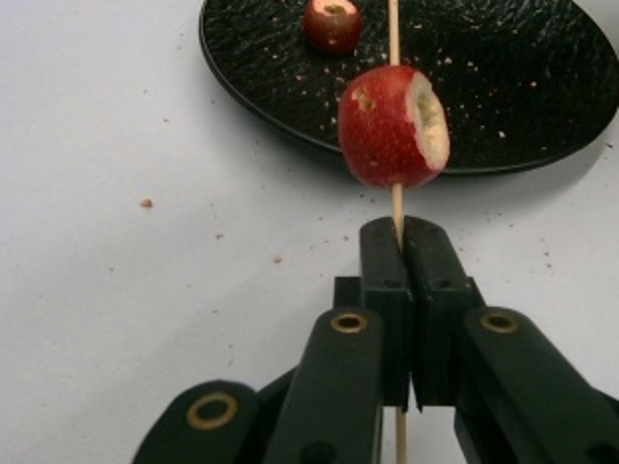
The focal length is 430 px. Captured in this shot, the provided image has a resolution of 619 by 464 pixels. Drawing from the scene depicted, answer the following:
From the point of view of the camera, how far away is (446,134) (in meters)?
0.087

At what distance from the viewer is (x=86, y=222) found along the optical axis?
0.168 m

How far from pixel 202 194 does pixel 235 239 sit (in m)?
0.027

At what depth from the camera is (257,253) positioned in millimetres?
160

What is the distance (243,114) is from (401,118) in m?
0.136

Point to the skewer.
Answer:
(393, 28)

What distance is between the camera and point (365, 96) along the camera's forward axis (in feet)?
0.274

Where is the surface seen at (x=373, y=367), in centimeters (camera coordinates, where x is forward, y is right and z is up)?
(6.0, 0.9, -1.9)

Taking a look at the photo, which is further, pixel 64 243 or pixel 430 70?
pixel 430 70

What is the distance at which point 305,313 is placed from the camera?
0.480 ft

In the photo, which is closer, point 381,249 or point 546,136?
point 381,249

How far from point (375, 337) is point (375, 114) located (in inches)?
1.66

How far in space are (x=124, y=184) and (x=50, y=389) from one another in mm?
79

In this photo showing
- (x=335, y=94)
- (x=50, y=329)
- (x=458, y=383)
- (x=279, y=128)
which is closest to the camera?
(x=458, y=383)

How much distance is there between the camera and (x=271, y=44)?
21.3 cm

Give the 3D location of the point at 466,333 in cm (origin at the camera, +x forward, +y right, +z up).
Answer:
(6.6, 2.5, -1.6)

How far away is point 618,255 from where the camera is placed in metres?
0.160

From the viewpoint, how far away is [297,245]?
162mm
